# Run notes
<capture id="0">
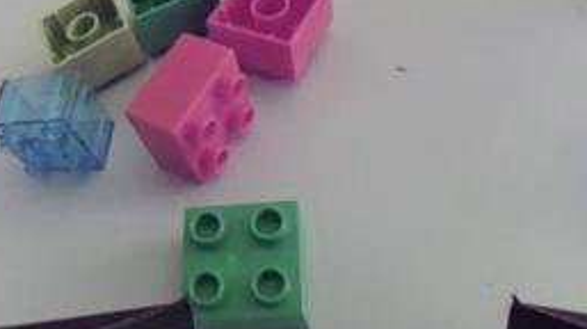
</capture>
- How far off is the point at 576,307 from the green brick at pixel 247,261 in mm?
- roughly 95mm
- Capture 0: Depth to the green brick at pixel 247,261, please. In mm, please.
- roughly 129mm
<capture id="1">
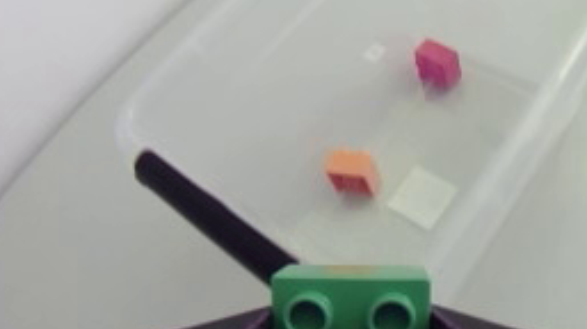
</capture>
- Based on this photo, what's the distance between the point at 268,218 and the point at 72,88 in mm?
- roughly 325mm
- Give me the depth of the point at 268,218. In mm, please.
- roughly 414mm
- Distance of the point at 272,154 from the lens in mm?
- roughly 445mm
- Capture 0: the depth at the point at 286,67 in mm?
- roughly 167mm
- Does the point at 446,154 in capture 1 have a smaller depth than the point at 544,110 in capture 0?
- no
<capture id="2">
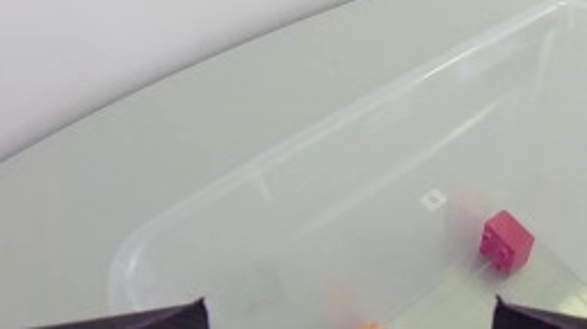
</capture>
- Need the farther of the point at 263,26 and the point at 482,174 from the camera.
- the point at 263,26
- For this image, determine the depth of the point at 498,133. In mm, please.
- roughly 277mm
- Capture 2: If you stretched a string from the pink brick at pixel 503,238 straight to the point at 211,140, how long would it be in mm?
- roughly 257mm
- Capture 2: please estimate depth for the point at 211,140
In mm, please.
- roughly 451mm
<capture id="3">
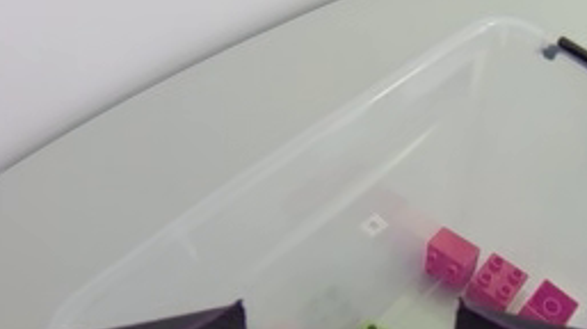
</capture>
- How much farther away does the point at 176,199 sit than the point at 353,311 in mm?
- roughly 108mm
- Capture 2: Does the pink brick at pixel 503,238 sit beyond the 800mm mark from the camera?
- no
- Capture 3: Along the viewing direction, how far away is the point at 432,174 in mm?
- roughly 292mm
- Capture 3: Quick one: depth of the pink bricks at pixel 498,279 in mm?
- roughly 325mm
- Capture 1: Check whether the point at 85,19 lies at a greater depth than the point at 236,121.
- yes
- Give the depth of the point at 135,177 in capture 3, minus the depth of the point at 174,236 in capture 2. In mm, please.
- 259mm
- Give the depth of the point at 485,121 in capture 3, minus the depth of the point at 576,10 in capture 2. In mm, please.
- 51mm
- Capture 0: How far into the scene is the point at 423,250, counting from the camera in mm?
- roughly 145mm
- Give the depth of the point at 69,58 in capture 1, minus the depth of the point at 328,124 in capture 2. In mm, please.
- 353mm
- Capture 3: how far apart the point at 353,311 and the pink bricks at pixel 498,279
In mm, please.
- roughly 104mm
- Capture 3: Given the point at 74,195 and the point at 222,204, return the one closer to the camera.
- the point at 222,204
